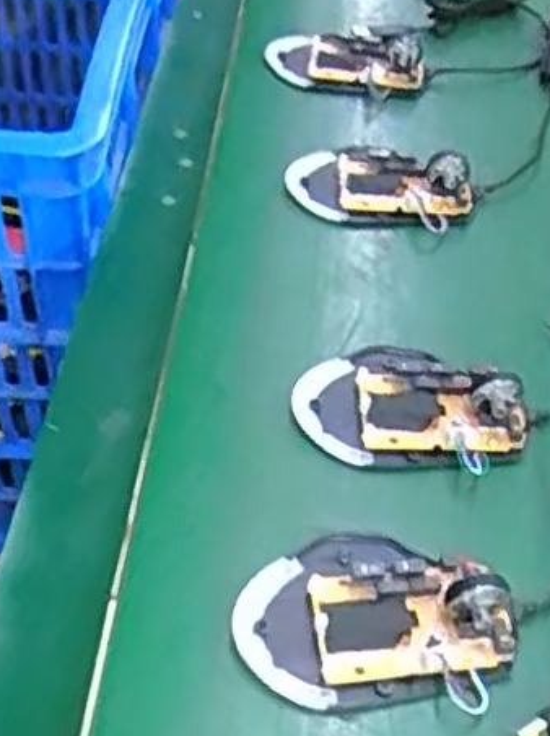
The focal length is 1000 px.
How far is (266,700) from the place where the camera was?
39.4 cm

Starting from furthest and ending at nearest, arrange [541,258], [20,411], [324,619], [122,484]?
1. [20,411]
2. [541,258]
3. [122,484]
4. [324,619]

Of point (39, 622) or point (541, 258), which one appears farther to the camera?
point (541, 258)

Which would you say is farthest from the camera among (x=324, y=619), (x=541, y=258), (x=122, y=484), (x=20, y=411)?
(x=20, y=411)

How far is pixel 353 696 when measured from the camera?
0.39 meters

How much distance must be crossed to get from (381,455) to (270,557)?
0.07m

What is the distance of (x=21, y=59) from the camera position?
3.165 feet

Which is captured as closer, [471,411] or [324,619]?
[324,619]

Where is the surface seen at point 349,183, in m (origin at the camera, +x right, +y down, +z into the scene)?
(0.045, -0.112, 0.597)

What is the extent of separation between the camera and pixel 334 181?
0.60m

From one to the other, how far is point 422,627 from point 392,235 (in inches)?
9.98

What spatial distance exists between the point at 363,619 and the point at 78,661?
112 mm

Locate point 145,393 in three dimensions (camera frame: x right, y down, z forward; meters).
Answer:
(-0.061, 0.012, 0.481)

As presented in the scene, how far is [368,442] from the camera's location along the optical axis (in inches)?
18.50

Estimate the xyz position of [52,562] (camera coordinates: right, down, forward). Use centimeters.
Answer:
(-9.2, 8.0, 42.9)

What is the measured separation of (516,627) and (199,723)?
0.13m

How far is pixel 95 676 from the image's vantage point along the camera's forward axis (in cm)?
39.5

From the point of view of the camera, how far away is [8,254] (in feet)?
1.92

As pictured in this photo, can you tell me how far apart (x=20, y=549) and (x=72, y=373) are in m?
0.09

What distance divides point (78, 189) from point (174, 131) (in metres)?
0.10

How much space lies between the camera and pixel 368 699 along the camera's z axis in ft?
1.29

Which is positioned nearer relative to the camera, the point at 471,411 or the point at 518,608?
the point at 518,608

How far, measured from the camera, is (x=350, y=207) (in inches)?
23.21
